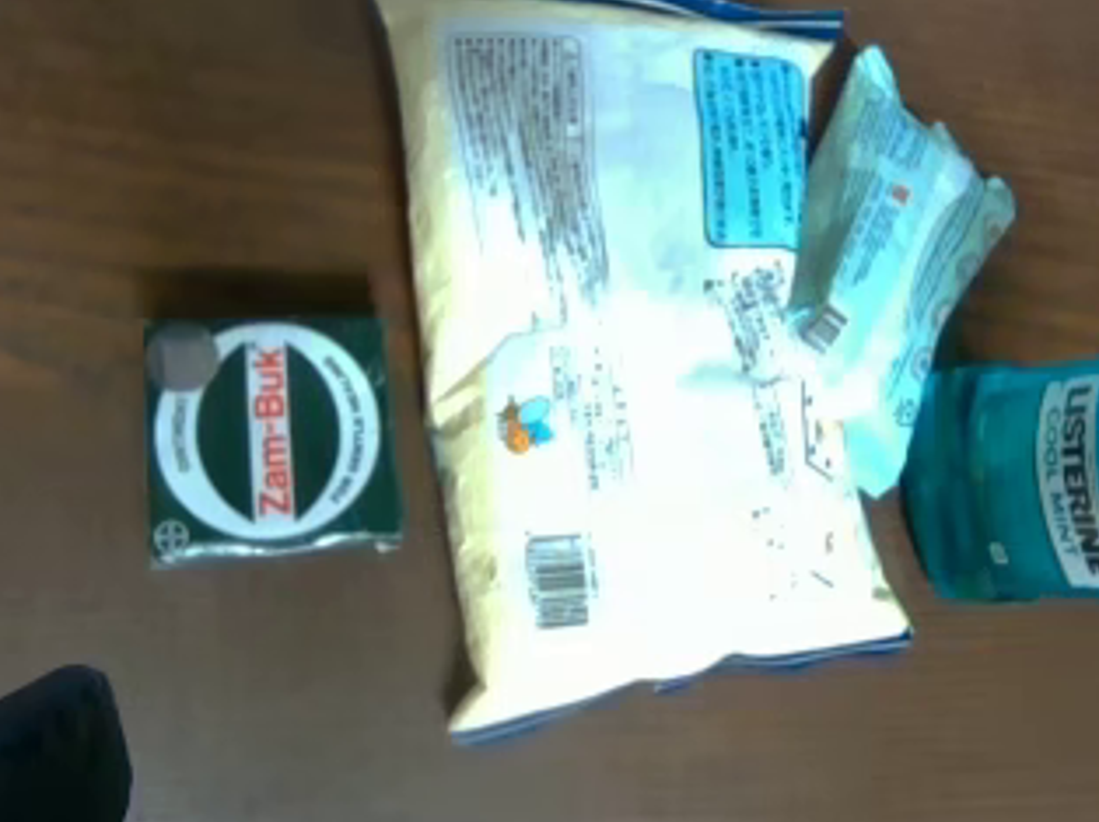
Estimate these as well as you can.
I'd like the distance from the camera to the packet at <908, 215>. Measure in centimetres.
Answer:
36.0
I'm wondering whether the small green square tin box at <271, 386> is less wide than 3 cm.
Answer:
No
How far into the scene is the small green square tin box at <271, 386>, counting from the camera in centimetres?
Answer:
29.3
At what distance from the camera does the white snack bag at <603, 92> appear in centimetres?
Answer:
29.5
